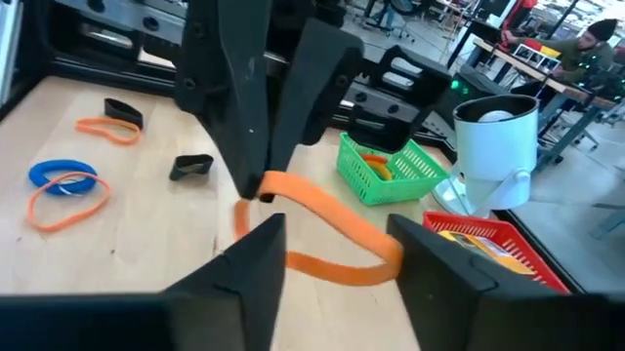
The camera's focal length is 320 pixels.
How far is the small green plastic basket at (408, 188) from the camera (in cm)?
48.3
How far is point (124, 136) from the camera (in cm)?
39.5
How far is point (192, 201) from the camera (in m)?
0.353
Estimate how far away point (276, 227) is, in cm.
8.9
